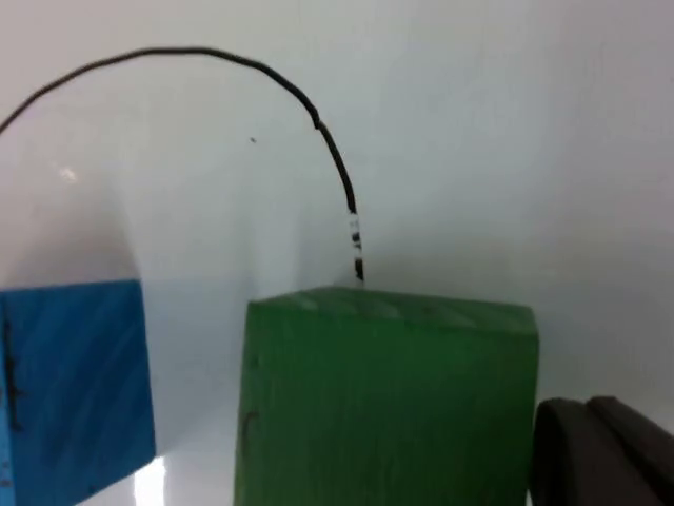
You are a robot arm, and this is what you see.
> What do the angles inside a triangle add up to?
180 degrees
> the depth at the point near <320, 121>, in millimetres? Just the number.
157
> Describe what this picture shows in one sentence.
A green block and a blue block sit on a shiny white surface with a curved black line on it, and a dark object shows at the lower right.
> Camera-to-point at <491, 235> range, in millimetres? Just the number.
147
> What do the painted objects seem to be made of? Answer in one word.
Wood
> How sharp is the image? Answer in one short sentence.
It is a little soft and blurry.
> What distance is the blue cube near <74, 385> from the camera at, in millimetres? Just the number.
139
